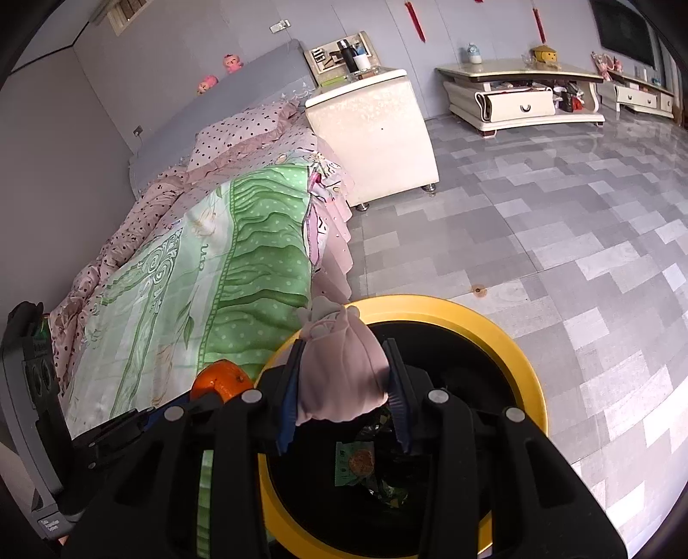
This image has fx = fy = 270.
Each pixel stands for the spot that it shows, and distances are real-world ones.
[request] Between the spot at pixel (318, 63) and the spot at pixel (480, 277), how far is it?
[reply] Close to 68.8 in.
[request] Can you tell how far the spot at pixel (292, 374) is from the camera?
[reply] 3.7 in, roughly.
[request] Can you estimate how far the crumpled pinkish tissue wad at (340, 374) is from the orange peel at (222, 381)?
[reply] roughly 4.5 in
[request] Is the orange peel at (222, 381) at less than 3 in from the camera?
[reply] no
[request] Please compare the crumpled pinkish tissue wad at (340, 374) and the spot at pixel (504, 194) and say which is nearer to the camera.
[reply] The crumpled pinkish tissue wad at (340, 374) is closest.
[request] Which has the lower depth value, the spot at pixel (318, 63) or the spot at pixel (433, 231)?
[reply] Should be the spot at pixel (433, 231).
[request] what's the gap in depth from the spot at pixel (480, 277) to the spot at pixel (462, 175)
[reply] 15.7 in behind.
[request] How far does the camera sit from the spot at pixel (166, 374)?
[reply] 11.8 in or so.
